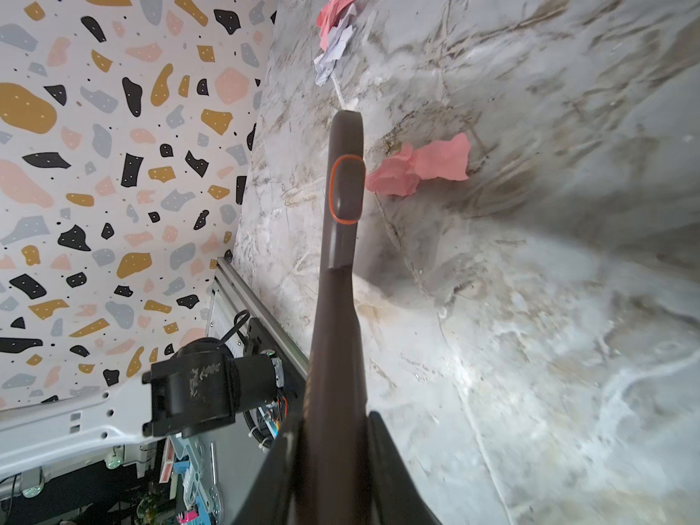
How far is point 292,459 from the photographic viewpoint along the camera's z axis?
0.07 metres

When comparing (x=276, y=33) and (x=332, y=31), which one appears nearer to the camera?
(x=332, y=31)

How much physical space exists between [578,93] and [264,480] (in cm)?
23.3

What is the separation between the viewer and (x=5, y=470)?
9.68 inches

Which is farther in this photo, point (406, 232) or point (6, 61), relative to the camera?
point (6, 61)

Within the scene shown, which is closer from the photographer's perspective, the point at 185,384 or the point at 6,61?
the point at 185,384

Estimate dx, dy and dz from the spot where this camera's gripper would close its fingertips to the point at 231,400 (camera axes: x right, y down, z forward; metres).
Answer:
(-0.131, 0.099, 0.240)

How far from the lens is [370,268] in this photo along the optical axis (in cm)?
29.3

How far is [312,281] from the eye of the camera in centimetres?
36.2

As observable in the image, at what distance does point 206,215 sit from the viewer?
0.58 metres

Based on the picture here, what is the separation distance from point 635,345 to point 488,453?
10.7 centimetres

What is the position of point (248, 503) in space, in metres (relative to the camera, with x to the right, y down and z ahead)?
(-0.021, 0.047, 0.061)

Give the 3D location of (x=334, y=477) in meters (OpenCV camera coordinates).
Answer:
(-0.004, 0.048, 0.071)

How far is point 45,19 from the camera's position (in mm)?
368

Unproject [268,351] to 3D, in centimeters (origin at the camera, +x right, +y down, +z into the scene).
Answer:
(-11.4, 11.5, 40.3)

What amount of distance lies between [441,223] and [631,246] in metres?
0.11

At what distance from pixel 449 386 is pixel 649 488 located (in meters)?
0.10

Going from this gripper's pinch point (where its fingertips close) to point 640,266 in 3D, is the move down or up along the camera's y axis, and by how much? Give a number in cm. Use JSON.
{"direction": "up", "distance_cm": 4.8}

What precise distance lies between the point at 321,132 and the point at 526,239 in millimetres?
262

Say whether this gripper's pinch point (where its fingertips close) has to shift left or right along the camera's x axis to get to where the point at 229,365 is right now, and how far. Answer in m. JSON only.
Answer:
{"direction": "left", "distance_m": 0.143}

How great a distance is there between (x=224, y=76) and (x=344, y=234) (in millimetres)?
524

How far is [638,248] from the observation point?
0.16 metres

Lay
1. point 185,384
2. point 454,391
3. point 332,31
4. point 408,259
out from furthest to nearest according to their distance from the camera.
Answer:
1. point 332,31
2. point 185,384
3. point 408,259
4. point 454,391

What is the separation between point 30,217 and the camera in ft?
1.39

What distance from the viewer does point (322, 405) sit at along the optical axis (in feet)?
0.28

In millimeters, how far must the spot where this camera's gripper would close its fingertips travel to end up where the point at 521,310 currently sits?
155

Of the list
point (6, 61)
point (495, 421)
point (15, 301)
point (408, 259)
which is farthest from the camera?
point (15, 301)
